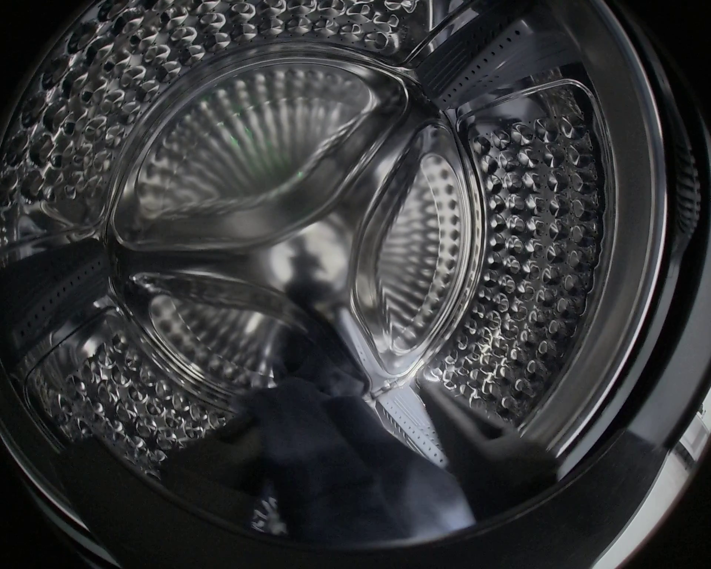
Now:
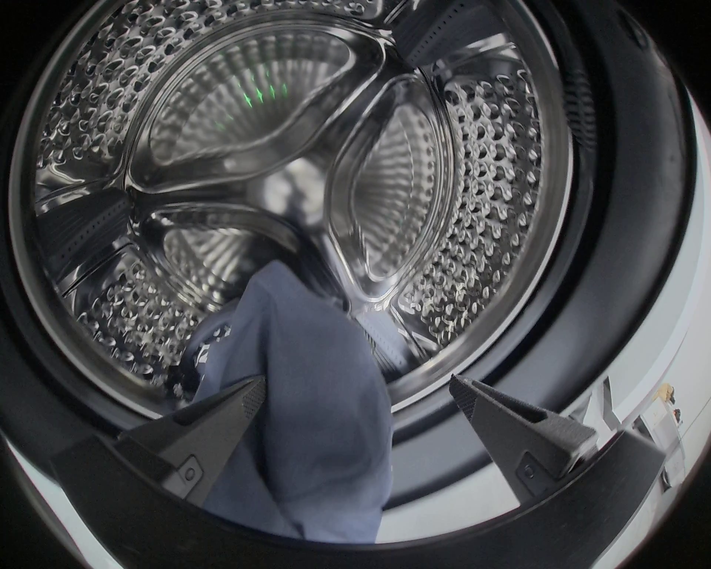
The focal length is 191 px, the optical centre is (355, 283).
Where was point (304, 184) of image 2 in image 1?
[319, 250]
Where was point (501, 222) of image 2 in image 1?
[545, 284]
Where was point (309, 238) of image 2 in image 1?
[324, 313]
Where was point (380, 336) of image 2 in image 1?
[409, 423]
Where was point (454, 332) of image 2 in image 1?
[497, 414]
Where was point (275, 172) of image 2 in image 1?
[284, 239]
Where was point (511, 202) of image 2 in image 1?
[556, 262]
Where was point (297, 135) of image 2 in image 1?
[310, 192]
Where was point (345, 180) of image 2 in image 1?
[371, 247]
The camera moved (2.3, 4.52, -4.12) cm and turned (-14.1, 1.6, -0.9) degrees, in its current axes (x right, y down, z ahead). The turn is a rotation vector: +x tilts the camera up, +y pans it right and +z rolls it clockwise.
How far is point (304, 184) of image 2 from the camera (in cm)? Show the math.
Match in image 1: (319, 250)
Lens distortion: too large to triangulate
Estimated depth ≈ 21.4 cm
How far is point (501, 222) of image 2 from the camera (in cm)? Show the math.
Match in image 1: (545, 284)
Lens distortion: too large to triangulate
Estimated depth ≈ 21.0 cm
